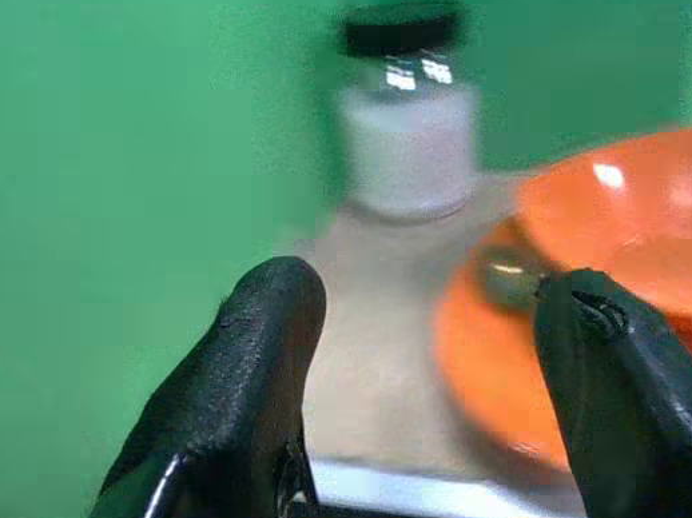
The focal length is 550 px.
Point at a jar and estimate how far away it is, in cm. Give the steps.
Pixel: (408, 104)
Opposite edges: (339, 110), (476, 110)
Size in the image = 476 - 339 = 137 px
True size ≈ 11.1 cm
Distance = focal length × true size / size in the image = 550 × 11.1 / 137 = 44.6 cm
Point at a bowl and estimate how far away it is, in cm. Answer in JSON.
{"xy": [689, 212], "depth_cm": 36.7}
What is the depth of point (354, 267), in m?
0.402
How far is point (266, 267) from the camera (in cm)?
9.3
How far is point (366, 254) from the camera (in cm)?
41.5
